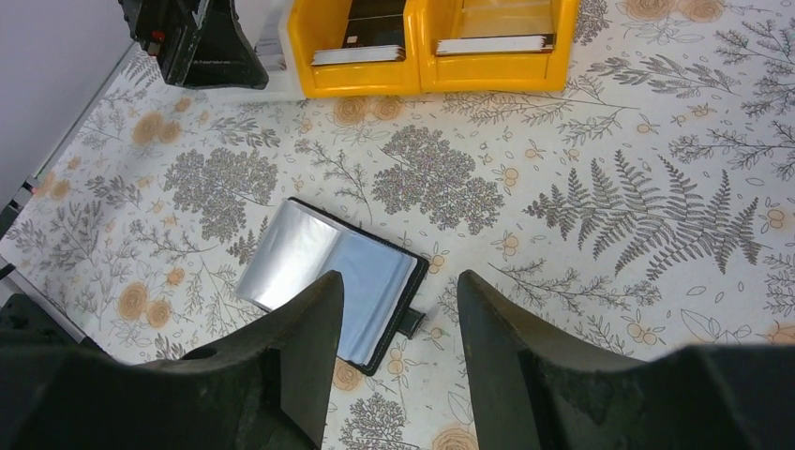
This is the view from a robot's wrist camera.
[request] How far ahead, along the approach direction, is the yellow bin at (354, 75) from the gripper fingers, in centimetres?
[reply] 26.6 cm
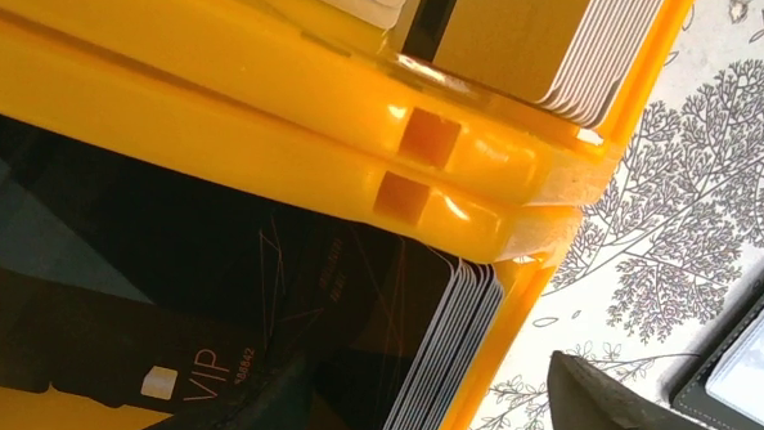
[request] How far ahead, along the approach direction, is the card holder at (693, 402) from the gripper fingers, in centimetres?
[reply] 2.5 cm
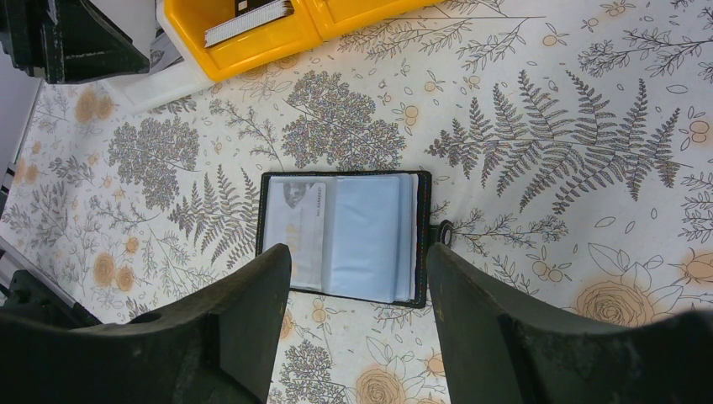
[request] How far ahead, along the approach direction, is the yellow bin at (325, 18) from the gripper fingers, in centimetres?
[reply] 21.3 cm
